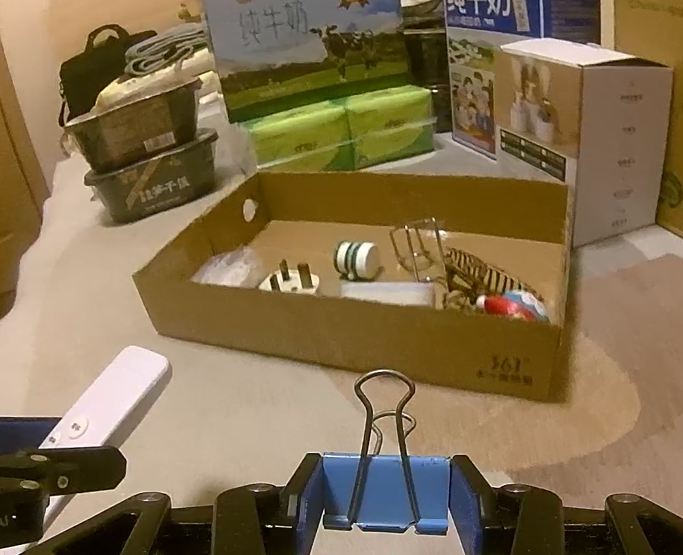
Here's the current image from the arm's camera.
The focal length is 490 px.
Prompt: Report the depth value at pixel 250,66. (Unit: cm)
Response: Its depth is about 63.5 cm.

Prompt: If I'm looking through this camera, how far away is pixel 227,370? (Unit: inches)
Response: Roughly 14.9 in.

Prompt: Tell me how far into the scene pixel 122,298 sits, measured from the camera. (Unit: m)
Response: Somewhere near 0.506 m.

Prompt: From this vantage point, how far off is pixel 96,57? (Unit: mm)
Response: Maybe 1384 mm.

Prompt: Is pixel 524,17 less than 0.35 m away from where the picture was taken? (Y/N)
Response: N

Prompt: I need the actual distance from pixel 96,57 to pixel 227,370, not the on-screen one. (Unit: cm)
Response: About 147.7 cm apart.

